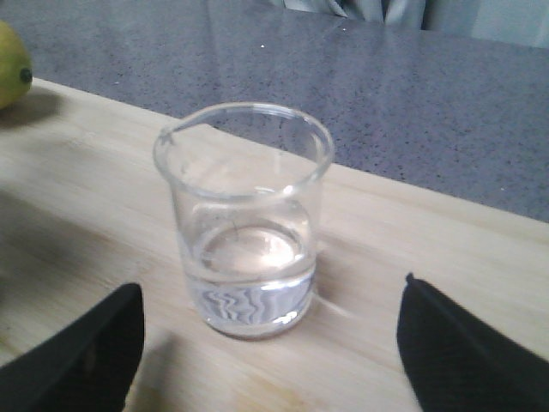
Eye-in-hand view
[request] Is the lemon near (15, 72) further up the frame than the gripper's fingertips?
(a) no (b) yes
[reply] b
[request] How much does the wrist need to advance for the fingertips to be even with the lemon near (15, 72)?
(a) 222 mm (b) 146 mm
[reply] b
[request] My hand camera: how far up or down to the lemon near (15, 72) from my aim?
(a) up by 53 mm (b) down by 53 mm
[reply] a
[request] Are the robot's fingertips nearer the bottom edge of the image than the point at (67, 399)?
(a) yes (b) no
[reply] b
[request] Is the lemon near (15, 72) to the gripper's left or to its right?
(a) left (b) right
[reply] a
